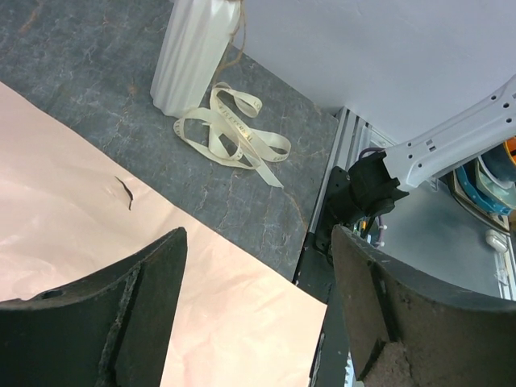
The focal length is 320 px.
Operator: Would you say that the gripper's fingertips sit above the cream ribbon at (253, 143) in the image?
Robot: no
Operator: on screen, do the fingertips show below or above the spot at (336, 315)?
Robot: above
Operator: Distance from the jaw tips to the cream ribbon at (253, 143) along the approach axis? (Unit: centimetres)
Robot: 35.5 cm
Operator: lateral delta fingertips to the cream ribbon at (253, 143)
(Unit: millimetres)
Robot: 14 mm to the left
